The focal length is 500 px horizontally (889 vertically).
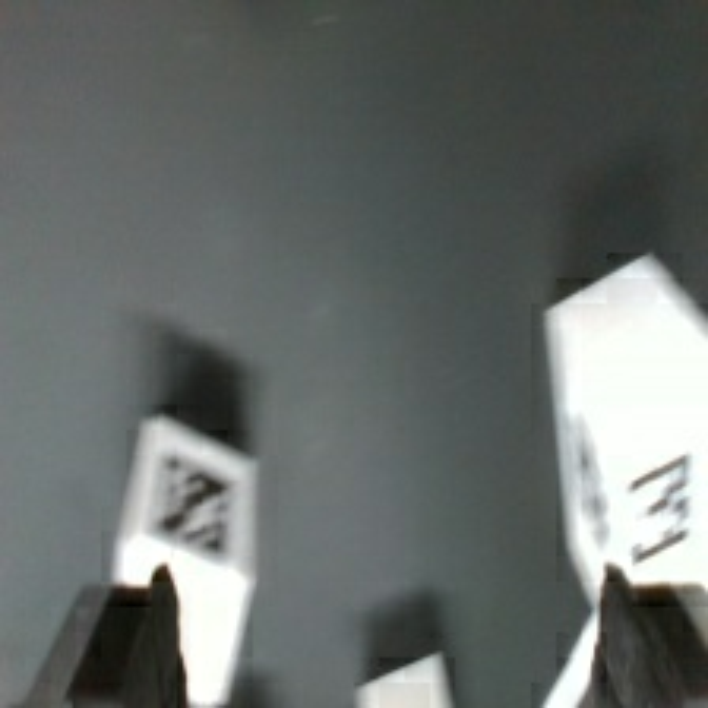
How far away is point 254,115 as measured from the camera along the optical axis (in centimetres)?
12.7

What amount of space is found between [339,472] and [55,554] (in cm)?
9.2

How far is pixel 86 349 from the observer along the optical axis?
14.1cm

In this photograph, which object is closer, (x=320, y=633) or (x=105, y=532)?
(x=105, y=532)

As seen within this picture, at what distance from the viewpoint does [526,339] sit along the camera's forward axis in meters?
0.16

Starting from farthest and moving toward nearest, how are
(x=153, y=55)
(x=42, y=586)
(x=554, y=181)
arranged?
(x=42, y=586), (x=554, y=181), (x=153, y=55)

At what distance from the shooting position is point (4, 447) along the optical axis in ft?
0.48

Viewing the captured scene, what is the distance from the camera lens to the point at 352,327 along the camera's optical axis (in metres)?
0.15

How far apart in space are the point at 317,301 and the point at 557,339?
0.250ft

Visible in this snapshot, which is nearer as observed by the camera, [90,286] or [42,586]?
[90,286]

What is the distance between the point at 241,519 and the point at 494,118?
9.8cm

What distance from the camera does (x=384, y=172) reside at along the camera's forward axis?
0.14 m

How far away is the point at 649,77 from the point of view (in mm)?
136

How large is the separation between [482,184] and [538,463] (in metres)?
0.06

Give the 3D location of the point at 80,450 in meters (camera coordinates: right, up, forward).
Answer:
(-0.083, -0.017, 0.150)

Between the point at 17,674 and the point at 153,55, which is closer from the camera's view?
the point at 153,55

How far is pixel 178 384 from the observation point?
0.483 ft

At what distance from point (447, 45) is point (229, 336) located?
0.07 m

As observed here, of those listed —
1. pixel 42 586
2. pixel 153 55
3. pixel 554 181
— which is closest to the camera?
pixel 153 55

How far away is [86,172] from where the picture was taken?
12.6 cm

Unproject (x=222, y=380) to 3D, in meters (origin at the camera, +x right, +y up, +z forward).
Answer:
(-0.041, -0.005, 0.149)

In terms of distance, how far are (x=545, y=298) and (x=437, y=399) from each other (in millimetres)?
37

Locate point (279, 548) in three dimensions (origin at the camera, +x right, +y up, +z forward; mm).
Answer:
(-27, -38, 170)
